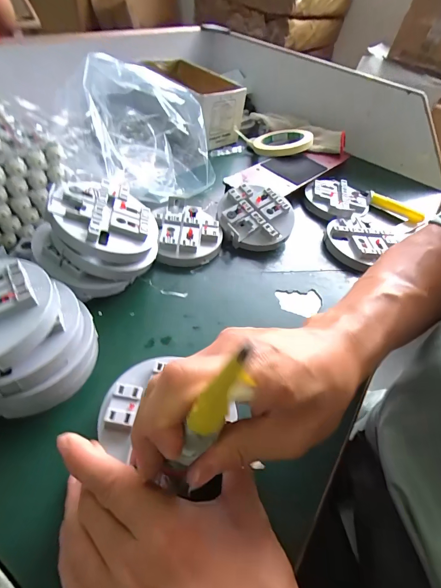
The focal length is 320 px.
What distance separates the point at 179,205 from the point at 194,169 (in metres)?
0.124

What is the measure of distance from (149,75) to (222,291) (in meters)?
0.300

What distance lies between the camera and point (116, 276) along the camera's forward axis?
31.5 cm

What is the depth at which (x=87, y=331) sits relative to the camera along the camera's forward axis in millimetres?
266

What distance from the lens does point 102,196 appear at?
32.5 centimetres

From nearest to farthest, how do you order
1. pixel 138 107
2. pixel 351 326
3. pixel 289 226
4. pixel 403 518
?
1. pixel 351 326
2. pixel 403 518
3. pixel 289 226
4. pixel 138 107

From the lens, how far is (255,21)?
1202 millimetres

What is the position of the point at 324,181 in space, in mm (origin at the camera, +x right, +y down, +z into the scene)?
(172, -188, 530)

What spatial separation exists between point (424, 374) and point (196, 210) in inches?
12.21

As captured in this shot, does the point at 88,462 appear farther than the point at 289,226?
No

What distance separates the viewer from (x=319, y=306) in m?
0.374

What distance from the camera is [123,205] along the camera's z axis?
1.093 feet

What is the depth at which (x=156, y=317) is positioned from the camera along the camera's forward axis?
1.073 ft

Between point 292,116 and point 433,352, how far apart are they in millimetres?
573

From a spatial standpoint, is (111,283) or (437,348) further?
(111,283)

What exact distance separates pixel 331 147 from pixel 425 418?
1.697 ft

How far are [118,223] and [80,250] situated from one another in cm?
4.5

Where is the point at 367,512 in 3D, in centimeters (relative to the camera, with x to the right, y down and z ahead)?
(11.9, 17.7, 26.1)

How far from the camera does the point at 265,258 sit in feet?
1.363

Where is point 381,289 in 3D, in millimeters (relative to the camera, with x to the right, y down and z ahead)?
(128, -4, 254)

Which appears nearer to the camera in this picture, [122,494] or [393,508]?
[122,494]

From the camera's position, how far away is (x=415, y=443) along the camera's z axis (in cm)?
25.5

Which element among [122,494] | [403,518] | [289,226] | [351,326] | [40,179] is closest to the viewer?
[122,494]
